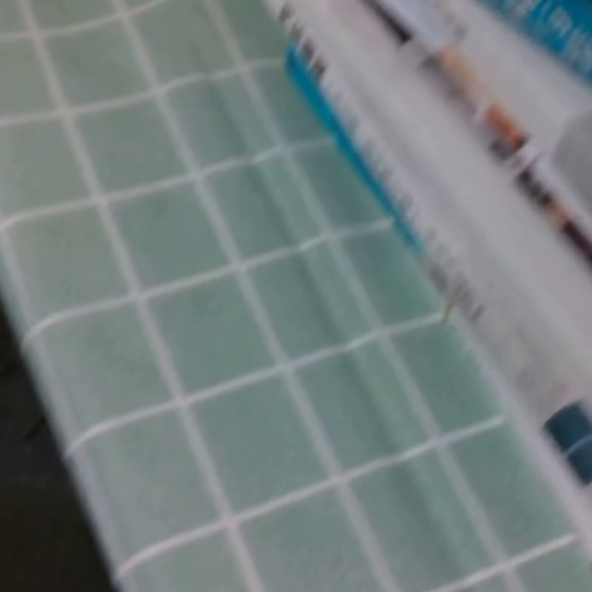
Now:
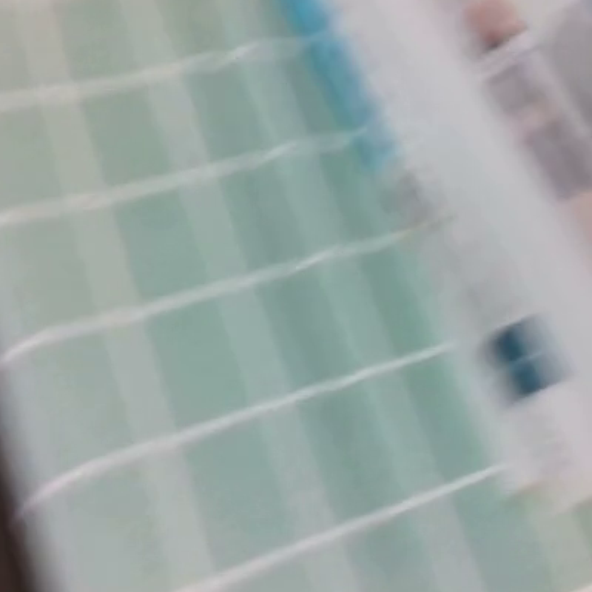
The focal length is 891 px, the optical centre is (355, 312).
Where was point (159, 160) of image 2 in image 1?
[207, 251]
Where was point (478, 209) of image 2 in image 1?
[519, 297]
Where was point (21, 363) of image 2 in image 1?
[81, 457]
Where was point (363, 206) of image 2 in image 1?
[407, 286]
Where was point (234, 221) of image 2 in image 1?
[281, 307]
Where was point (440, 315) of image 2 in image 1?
[487, 394]
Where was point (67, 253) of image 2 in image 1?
[122, 347]
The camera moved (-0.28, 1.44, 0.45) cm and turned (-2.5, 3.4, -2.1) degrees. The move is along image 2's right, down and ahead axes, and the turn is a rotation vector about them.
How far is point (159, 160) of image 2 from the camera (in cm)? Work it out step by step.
Same point in image 1: (207, 251)
Lens distortion: small
Corrected for the turn = (207, 251) rotated by (2.5, -3.4, 2.1) degrees = (154, 204)
Parallax in y = 204 − 160 = 44 px
Pixels from centre = 204 − 312 = -108 px
Depth = (focal length × move down − pixels from centre × move ahead) / parallax = (891 × 1.44 − (-108) × 0.45) / 44 = (1283.04 − (-48.6)) / 44 = 1331.64 / 44 = 30.3 cm
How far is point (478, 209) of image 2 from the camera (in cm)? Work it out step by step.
Same point in image 1: (519, 297)
Lens distortion: small
Corrected for the turn = (519, 297) rotated by (2.5, -3.4, 2.1) degrees = (466, 263)
Parallax in y = 263 − 209 = 54 px
Pixels from centre = 263 − 312 = -49 px
Depth = (focal length × move down − pixels from centre × move ahead) / parallax = (891 × 1.44 − (-49) × 0.45) / 54 = (1283.04 − (-22.05)) / 54 = 1305.09 / 54 = 24.2 cm
